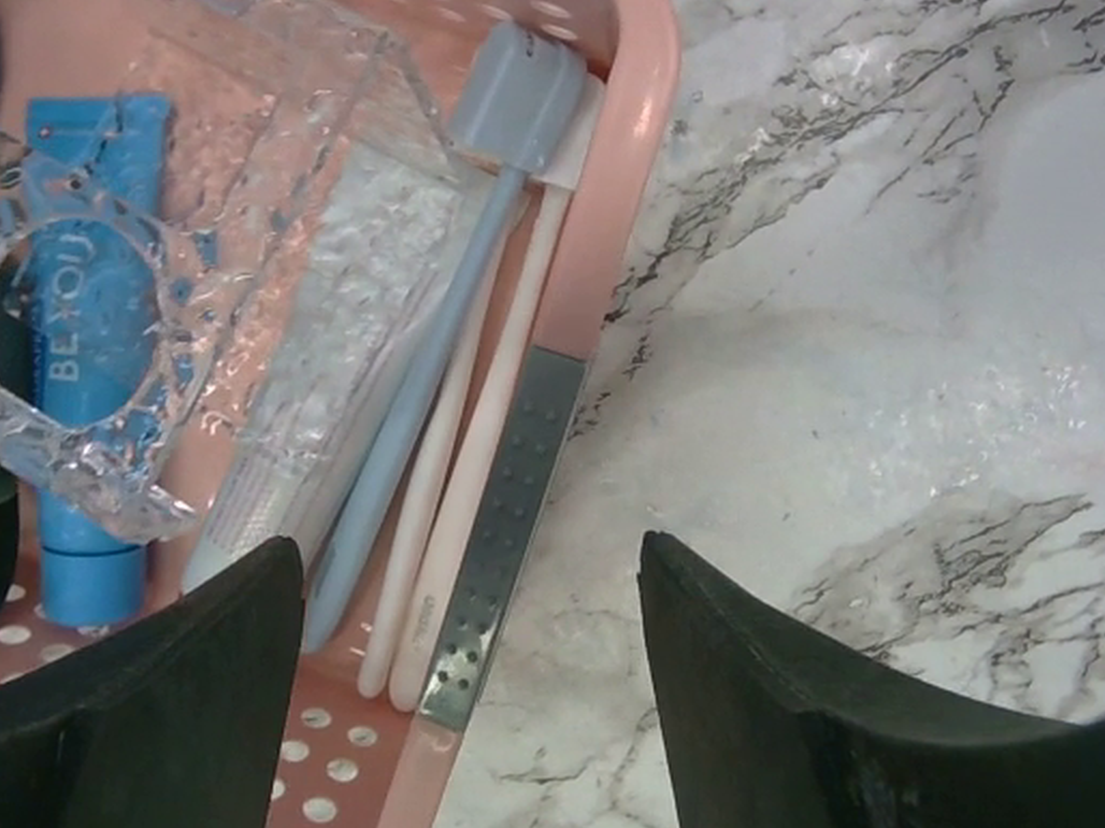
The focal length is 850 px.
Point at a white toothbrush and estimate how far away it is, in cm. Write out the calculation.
Pixel: (407, 667)
Opposite edges: (396, 706), (592, 78)
Span in pixels = sqrt((592 - 396)^2 + (706 - 78)^2) = 658 px
True span ≈ 18.4 cm
Distance = focal length * true span / span in pixels = 850 * 18.4 / 658 = 23.8 cm
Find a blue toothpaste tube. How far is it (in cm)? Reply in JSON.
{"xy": [93, 291], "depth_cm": 23.1}
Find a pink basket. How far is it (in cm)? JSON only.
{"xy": [364, 768], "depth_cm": 23.4}
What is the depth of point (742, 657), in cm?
9.0
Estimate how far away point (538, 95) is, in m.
0.18
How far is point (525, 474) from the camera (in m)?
0.15
